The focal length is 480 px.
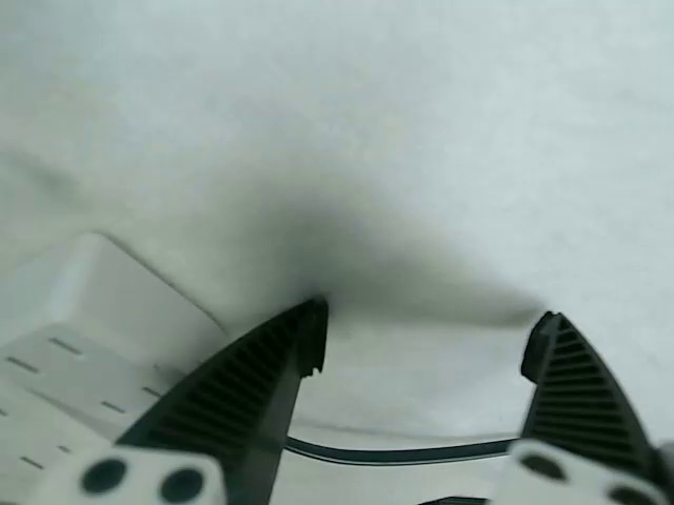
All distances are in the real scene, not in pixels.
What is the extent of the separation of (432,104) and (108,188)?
0.073m

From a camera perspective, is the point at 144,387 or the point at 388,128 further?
the point at 144,387

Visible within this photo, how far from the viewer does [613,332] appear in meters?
0.145

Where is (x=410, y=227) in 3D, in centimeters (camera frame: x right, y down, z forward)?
(1.9, -0.4, 11.2)

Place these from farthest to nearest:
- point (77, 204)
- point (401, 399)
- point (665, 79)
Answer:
point (401, 399), point (77, 204), point (665, 79)

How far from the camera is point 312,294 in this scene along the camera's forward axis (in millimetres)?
135

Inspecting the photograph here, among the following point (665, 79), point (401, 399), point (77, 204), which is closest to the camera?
point (665, 79)

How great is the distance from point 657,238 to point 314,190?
8.3cm

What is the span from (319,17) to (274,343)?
0.227 feet

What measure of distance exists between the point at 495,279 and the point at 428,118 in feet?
0.179

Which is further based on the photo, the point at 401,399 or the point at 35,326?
the point at 401,399

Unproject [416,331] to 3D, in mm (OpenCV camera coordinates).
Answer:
(26, 27, 147)

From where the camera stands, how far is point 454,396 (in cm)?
17.7

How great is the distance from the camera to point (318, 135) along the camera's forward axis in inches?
3.72

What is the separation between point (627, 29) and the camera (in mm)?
79

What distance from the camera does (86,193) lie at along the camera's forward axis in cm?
10.9

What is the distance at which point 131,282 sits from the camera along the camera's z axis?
0.391 ft

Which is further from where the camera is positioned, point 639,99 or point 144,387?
point 144,387

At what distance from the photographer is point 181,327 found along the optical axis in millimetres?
131

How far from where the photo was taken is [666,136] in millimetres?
93

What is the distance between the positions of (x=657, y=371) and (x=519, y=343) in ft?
0.173

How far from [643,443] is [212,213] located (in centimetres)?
9.5

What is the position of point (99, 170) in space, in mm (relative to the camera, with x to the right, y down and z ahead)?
(-50, -16, 104)
